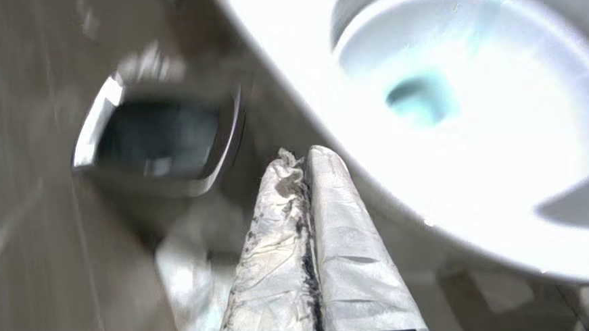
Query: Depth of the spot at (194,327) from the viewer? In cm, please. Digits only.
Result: 64.2
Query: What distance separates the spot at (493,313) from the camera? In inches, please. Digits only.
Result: 27.8
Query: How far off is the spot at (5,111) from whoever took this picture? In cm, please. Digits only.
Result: 45.0
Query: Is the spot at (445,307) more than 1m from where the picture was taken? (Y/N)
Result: N
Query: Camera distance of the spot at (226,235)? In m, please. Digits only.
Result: 0.663
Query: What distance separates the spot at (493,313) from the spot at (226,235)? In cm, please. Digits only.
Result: 44.4
